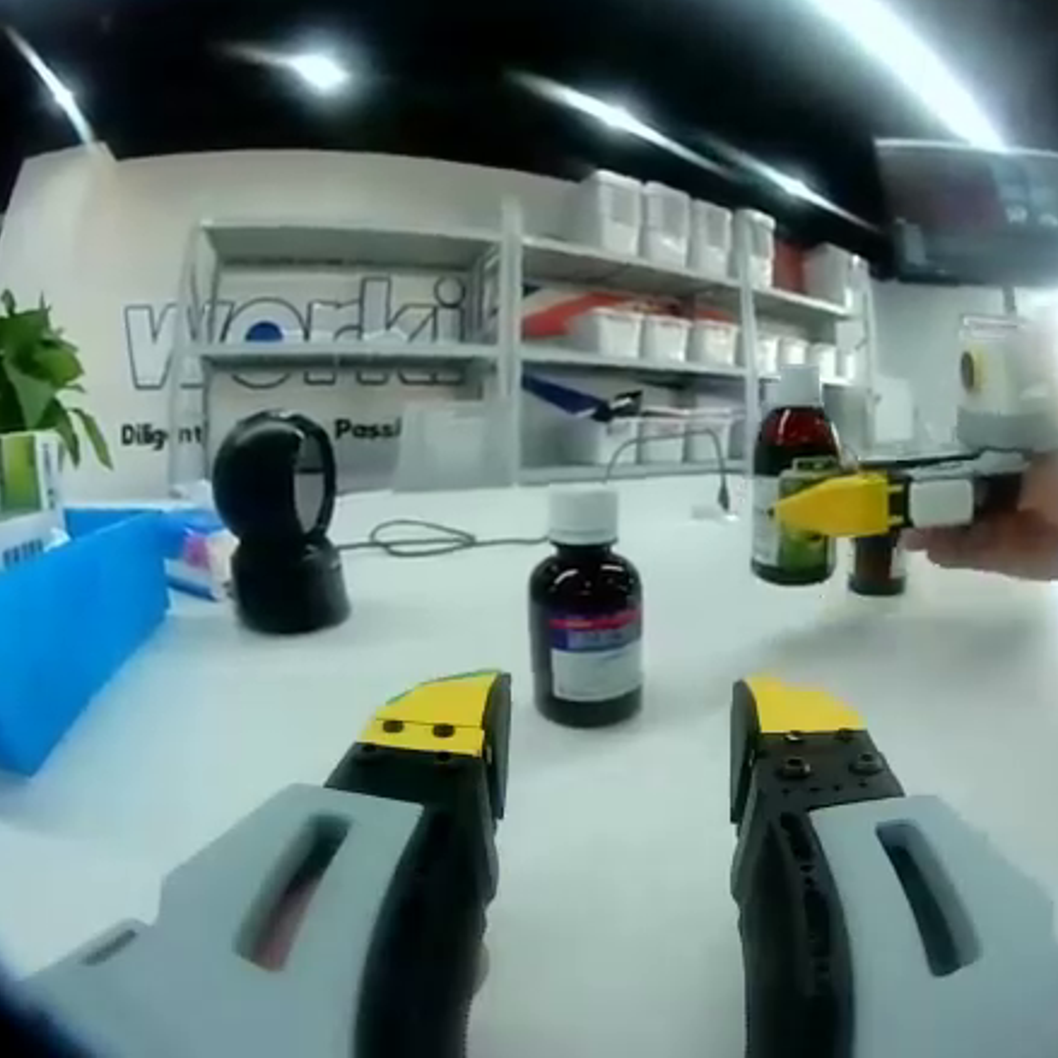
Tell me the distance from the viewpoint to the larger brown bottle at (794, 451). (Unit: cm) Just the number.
24.5
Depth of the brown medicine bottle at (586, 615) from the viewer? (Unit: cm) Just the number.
18.9
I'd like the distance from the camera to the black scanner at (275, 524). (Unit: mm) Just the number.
257
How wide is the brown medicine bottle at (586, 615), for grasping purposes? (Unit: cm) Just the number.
4.5
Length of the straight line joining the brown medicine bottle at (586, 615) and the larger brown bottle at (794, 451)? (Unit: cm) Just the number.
13.4
